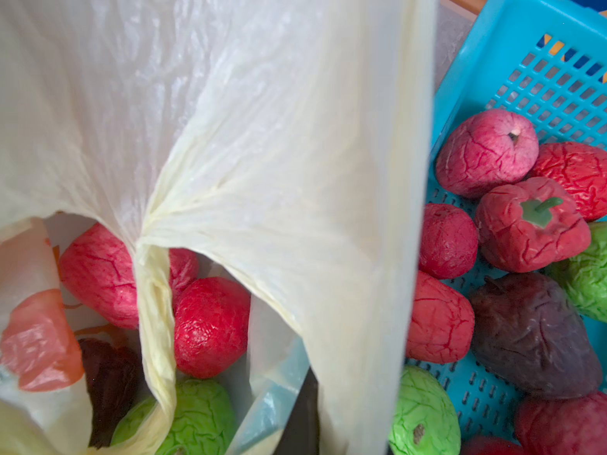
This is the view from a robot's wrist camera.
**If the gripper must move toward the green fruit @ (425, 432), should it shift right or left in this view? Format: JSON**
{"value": "right"}

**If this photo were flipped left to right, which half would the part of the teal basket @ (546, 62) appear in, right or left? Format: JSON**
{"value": "left"}

